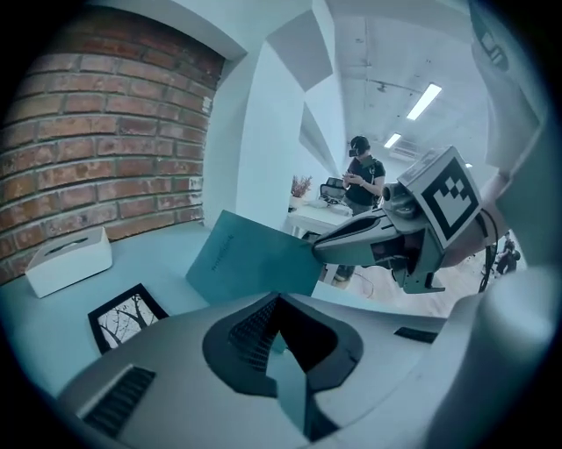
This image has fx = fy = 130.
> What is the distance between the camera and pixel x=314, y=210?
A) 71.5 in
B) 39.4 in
B)
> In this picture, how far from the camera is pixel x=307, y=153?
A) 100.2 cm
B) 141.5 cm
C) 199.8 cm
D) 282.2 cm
B)
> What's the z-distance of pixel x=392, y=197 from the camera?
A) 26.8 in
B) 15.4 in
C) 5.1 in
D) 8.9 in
C)
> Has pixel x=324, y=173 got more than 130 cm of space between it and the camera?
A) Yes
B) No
A)
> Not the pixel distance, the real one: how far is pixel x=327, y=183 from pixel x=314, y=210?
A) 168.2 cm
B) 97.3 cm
A)
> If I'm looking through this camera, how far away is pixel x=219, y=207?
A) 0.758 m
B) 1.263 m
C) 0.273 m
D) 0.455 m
D)
